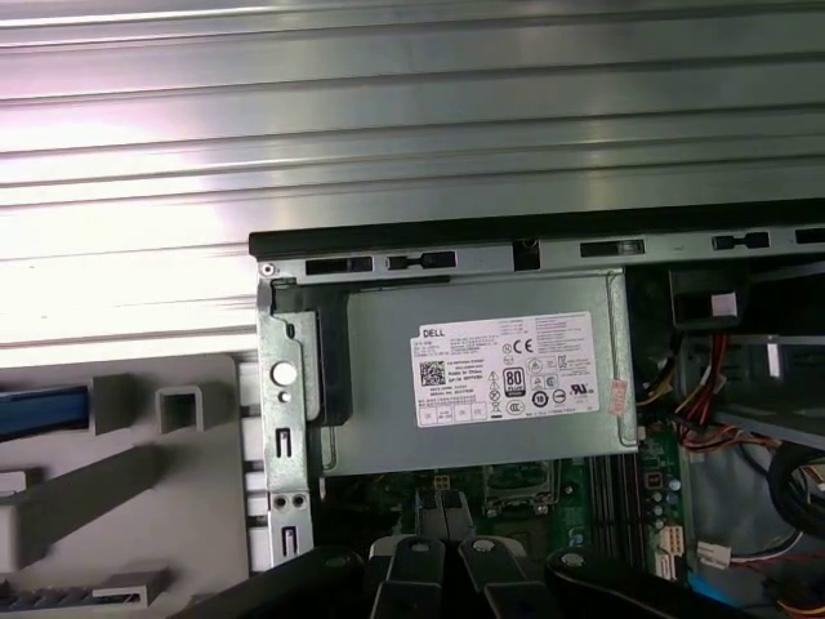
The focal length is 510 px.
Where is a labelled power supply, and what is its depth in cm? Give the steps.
Pixel: (490, 374)
Edges: (303, 367), (629, 342)
Size in the image = sqrt((629 - 303)^2 + (367 - 342)^2) = 327 px
Physical size: about 13.7 cm
Depth = focal length * physical size / size in the image = 510 * 13.7 / 327 = 21.4 cm
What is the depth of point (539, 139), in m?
0.38
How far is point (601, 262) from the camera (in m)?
0.21
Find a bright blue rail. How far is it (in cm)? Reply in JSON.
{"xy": [41, 413], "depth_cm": 28.8}
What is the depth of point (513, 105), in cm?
38.4
